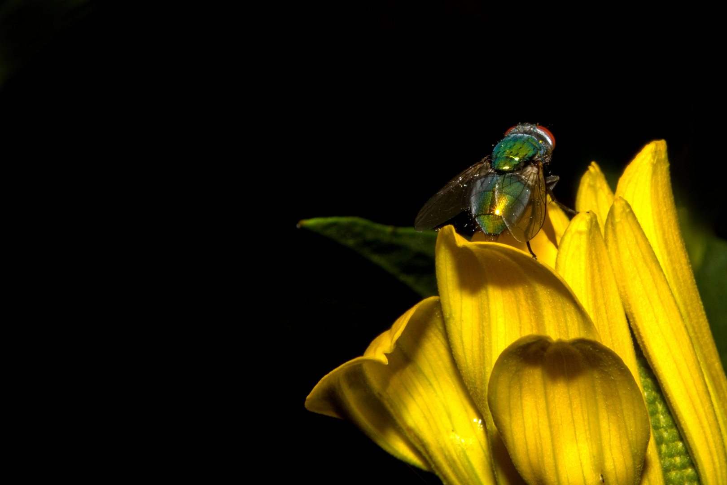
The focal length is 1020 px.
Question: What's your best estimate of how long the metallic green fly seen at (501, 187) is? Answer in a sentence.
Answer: It comes to about 0.5 inches.

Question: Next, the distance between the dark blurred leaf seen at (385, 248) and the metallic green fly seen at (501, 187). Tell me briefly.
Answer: Approximately 0.4 inches.

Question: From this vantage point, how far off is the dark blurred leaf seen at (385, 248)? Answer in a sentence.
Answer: I'd say 2.8 inches.

